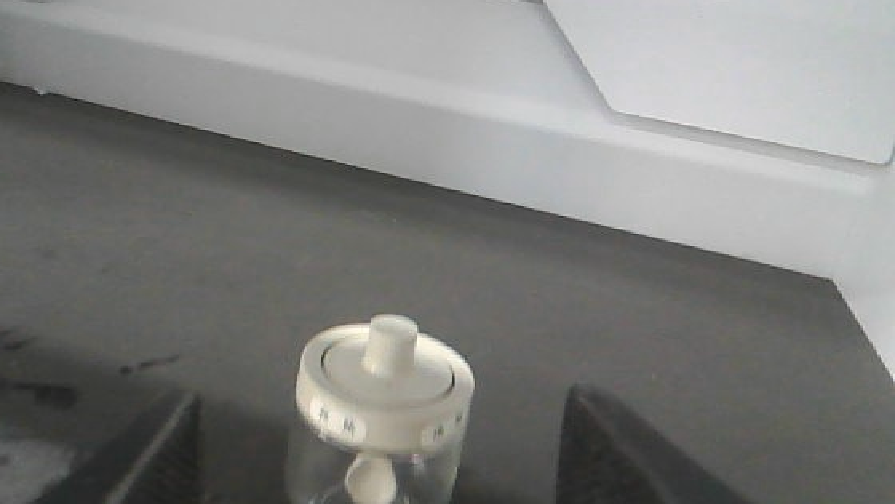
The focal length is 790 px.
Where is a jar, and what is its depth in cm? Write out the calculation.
Pixel: (381, 437)
Edges: (294, 418), (460, 452)
Span in pixels = sqrt((460 - 294)^2 + (452 - 418)^2) = 169 px
Real span ≈ 7.7 cm
Distance = focal length * real span / span in pixels = 790 * 7.7 / 169 = 36.0 cm
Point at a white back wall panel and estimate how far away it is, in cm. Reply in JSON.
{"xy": [400, 44], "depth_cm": 88.2}
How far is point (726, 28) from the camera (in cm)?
76.0
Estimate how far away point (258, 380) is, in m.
0.485
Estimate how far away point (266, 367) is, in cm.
49.9
